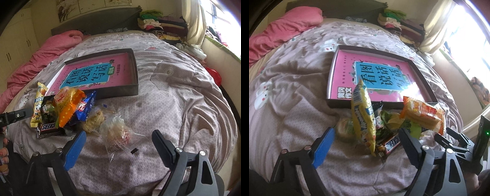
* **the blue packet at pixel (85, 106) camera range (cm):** 13.9
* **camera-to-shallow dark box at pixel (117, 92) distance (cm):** 17.4
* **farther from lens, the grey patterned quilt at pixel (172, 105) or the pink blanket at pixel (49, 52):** pink blanket
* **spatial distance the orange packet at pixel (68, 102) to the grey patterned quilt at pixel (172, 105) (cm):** 17.7
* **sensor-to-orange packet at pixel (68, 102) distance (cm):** 10.4
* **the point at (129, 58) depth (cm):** 28.3
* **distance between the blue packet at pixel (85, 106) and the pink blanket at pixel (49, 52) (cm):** 81.8
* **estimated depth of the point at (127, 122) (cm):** 15.1
